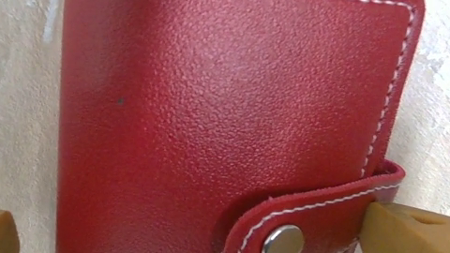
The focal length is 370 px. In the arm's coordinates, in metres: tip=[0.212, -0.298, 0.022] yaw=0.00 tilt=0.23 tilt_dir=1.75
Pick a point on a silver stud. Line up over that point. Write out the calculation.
Silver stud: at (282, 245)
Going straight down, the gripper lands at: (185, 220)
Error right in the image ≈ 0.021 m
Error up in the image ≈ 0.006 m (measured parallel to the ground, though from here the point appears below the landing spot)
Image right, in the arm's axes = (cos(yaw), sin(yaw)) = (cos(0.00), sin(0.00)) = (1.000, 0.000)
Image up, in the arm's axes = (-sin(yaw), cos(yaw)) = (0.000, 1.000)
Move = error right * image right + error up * image up = 0.021 * (1.000, 0.000) + 0.006 * (0.000, 1.000) = (0.021, 0.006) m
Goal = tip + move = (0.212, -0.298) + (0.021, 0.006) = (0.233, -0.292) m
Distance to move = sqrt(0.021^2 + 0.006^2) = 0.022 m
Lined up to begin with (within 0.02 m)? 0.022 >= 0.02, so no
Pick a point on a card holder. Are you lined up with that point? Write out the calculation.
Card holder: at (232, 118)
Going straight down, the gripper lands at: (185, 220)
Error right in the image ≈ 0.009 m
Error up in the image ≈ 0.033 m
Image right, in the arm's axes = (cos(yaw), sin(yaw)) = (cos(0.00), sin(0.00)) = (1.000, 0.000)
Image up, in the arm's axes = (-sin(yaw), cos(yaw)) = (0.000, 1.000)
Move = error right * image right + error up * image up = 0.009 * (1.000, 0.000) + 0.033 * (0.000, 1.000) = (0.009, 0.033) m
Goal = tip + move = (0.212, -0.298) + (0.009, 0.033) = (0.221, -0.265) m
Distance to move = sqrt(0.009^2 + 0.033^2) = 0.034 m
Lined up (within 0.02 m)? 0.034 >= 0.02, so no
